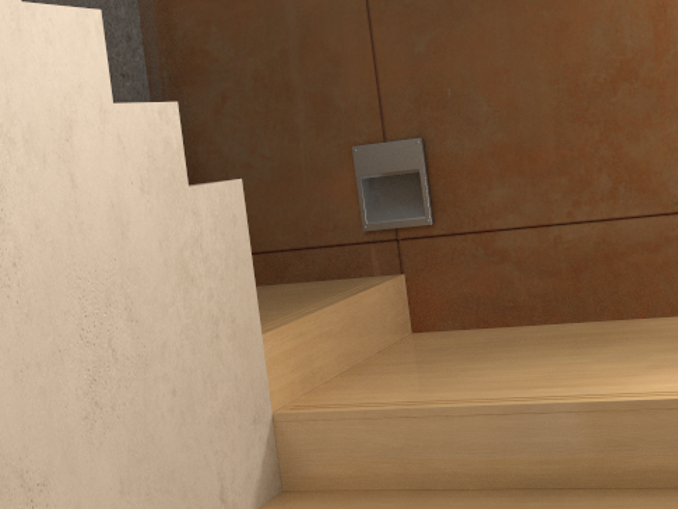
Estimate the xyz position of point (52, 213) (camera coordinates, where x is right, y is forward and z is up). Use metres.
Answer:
(-0.50, 2.13, 0.07)

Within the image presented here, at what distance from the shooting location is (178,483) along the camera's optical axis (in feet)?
8.06

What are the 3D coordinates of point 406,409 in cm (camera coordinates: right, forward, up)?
(15, 274, -33)

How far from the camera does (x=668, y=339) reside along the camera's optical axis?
3.16 m

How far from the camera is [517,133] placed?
11.7ft

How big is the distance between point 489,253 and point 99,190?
64.7 inches

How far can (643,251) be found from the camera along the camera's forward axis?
349 cm

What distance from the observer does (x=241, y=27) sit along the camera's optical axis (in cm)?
387

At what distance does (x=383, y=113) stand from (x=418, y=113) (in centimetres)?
11

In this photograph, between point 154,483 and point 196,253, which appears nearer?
point 154,483

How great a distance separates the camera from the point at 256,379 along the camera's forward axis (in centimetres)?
280

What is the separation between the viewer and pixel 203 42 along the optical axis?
3922 millimetres

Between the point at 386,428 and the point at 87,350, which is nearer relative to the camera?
the point at 87,350

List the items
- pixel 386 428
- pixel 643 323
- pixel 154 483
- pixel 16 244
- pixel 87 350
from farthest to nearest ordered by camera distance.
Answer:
pixel 643 323 > pixel 386 428 > pixel 154 483 > pixel 87 350 > pixel 16 244

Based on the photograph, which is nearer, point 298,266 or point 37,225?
point 37,225

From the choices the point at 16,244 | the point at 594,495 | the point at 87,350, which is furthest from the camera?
the point at 594,495

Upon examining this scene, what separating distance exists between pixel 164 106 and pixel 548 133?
1.41 m

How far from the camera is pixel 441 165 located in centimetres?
368

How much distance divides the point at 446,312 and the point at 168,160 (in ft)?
4.70

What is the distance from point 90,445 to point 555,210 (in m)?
1.80

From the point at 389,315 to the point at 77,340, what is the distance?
156 centimetres

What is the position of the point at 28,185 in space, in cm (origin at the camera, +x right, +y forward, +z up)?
(-53, 208, 12)

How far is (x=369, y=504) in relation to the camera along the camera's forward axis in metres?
2.69
